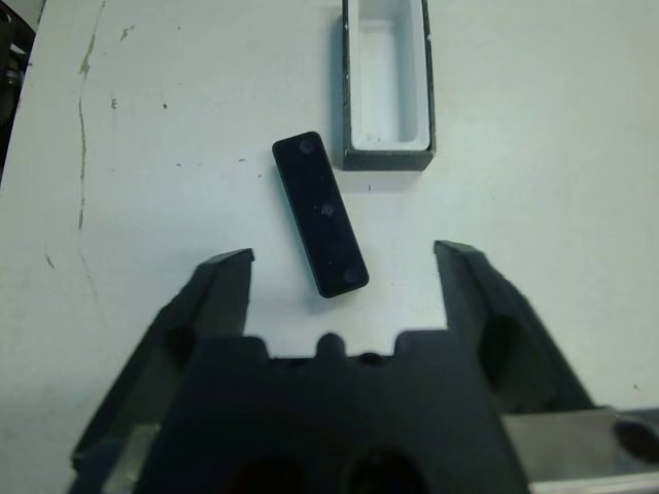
Operator: Estimate how far from the lens the box at (388, 159) is. (in centimeters) Roughly is fine.
Robot: 17
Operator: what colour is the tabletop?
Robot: white, or off-white
Operator: Are the camera and the point at (497, 242) separated by more than 25 cm?
Robot: No
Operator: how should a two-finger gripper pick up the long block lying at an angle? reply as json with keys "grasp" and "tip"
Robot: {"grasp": "close the fingers on its two long sides, near the middle", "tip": "rotate the gripper to match the block's tilt before closing"}
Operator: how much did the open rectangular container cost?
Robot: i can't tell what it cost from a photo.
